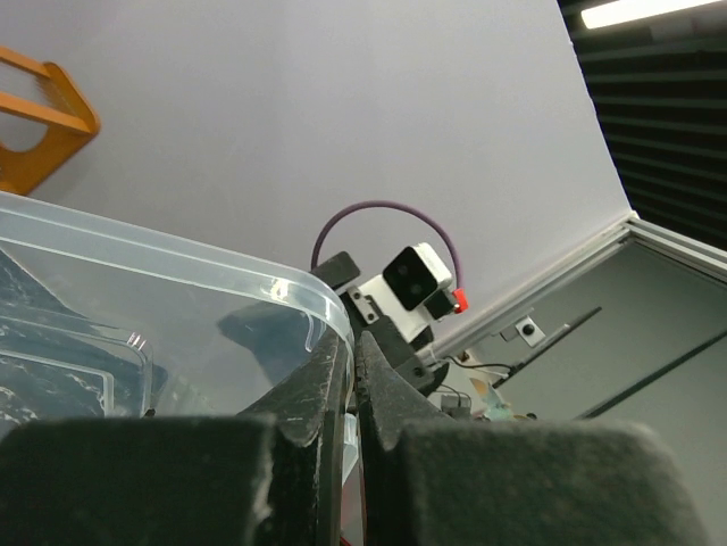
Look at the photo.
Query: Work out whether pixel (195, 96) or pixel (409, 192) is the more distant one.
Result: pixel (409, 192)
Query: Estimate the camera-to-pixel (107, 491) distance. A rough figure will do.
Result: 3 cm
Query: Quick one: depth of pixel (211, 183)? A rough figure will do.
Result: 77 cm
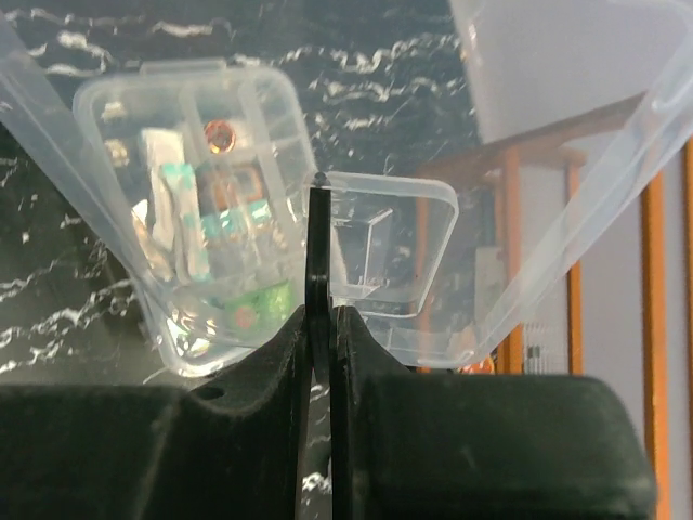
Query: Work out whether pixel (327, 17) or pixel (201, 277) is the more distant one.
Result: pixel (327, 17)
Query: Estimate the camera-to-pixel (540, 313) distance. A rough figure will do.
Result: 48 cm
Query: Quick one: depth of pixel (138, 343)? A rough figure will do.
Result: 39 cm
